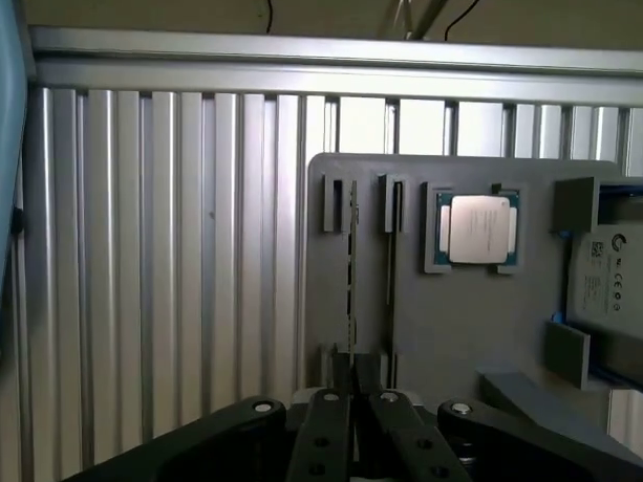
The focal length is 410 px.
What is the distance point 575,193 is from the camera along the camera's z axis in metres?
0.252

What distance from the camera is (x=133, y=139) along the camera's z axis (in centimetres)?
26.6

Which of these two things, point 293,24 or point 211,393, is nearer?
point 211,393

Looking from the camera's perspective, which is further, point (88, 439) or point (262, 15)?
point (262, 15)

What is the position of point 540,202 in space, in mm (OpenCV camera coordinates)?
(145, -25, 274)

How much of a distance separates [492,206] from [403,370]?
12.0 cm

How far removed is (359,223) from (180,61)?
15.6 centimetres

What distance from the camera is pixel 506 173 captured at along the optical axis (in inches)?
10.72

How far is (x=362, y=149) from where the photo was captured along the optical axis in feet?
0.896

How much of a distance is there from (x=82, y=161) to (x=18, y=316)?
0.111 m

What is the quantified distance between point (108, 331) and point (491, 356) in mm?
256

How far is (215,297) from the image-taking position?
27.3cm

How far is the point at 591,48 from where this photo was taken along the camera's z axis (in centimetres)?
27.8

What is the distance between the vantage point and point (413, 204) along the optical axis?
0.880 ft

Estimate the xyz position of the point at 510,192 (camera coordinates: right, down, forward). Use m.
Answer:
(0.120, -0.031, 0.264)

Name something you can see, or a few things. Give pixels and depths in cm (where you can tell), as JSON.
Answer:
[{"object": "ribbed metal table", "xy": [171, 263], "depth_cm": 27.0}, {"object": "ram", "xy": [350, 263]}, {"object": "grey parts tray", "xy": [442, 337], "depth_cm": 27.4}]

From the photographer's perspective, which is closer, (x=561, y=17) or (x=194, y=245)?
(x=194, y=245)

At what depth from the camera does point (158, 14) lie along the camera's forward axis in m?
1.068
